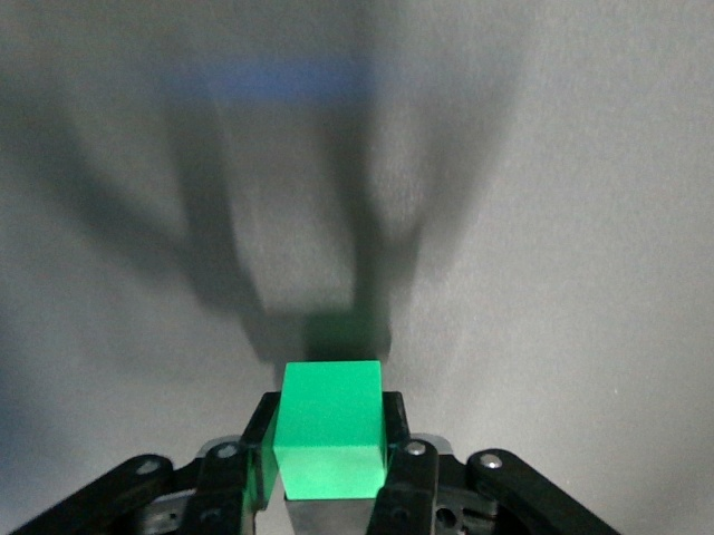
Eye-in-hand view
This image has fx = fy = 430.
How far off is the point at [26, 460] from whoever took this picture (mm)?
Answer:
210 millimeters.
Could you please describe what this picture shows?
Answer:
A black robotic gripper holds a bright green block above a plain grey surface, with blurry shadows and a faint blue patch beyond it.
Along the viewing direction, how far away is the point at [491, 32] (mm)?
Answer:
101 millimeters.
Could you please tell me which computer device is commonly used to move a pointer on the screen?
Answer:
A mouse
What is the depth value of the green cube @ [328, 429] (mm)?
Answer:
132 millimeters.
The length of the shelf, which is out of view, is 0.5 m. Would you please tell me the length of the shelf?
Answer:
The shelf is 0.5 m long.
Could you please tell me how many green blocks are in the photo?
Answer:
There is one green block.
